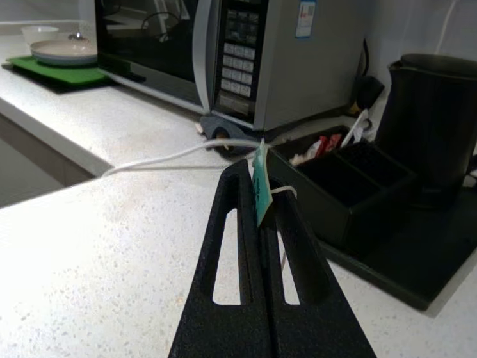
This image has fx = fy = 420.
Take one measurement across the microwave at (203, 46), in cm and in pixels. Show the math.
Actual size ≈ 55.2 cm
Endpoints: (98, 46), (362, 46)
Size in the image = 362 − 98 = 264 px
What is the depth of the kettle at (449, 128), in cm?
53.2
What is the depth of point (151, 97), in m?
0.913
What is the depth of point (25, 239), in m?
0.445
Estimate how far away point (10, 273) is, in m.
0.397
